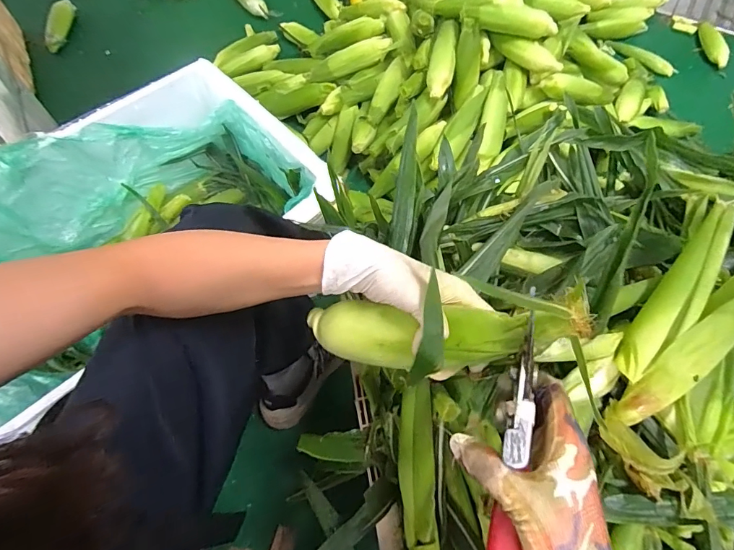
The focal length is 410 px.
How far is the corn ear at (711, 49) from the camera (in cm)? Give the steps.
Edges: (700, 22), (725, 67)
Actual size ~ 16.5 cm
Apparent size = sqrt((725 - 700)**2 + (67 - 22)**2) = 51 px
Depth = focal length * actual size / apparent size = 410 * 16.5 / 51 = 132.6 cm
